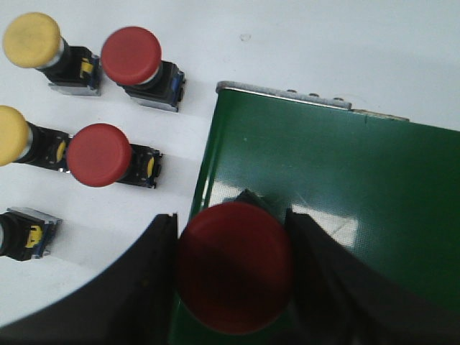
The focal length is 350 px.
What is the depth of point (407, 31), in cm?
28.1
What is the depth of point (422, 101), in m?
0.271
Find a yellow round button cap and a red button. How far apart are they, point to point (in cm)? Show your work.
Yellow round button cap: pixel (13, 123), depth ≈ 21.6 cm
Red button: pixel (99, 150), depth ≈ 20.9 cm
Offset across the image ≈ 5.7 cm
Depth offset = 21.6 − 20.9 = 0.7 cm
Straight-line distance = √(offset across the image² + depth offset²) = √(5.7² + 0.7²) = 5.7 cm
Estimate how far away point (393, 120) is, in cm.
20.1
